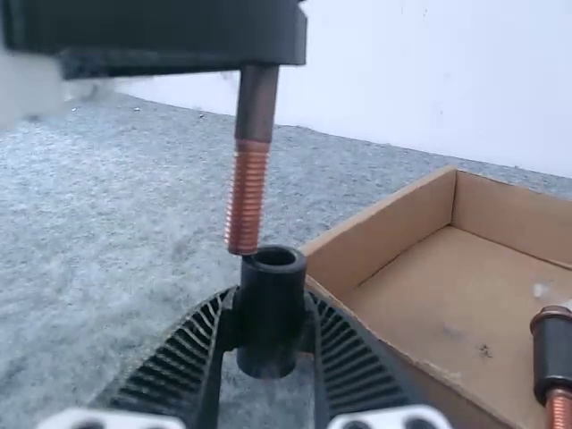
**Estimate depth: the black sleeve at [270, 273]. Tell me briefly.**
The black sleeve at [270, 273] lies at roughly 0.107m from the camera.

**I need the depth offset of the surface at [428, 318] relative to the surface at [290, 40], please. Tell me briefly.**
Measured from the camera, the surface at [428, 318] sits behind the surface at [290, 40] by 0.112m.

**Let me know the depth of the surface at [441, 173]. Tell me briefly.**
In this image, the depth of the surface at [441, 173] is roughly 0.245m.

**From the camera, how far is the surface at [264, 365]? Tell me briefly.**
The range from the camera to the surface at [264, 365] is 0.115m.

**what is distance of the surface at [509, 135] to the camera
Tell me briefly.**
Looking through the camera, the surface at [509, 135] is about 0.356m away.

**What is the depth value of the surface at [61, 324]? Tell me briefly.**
The surface at [61, 324] has a depth from the camera of 0.195m.

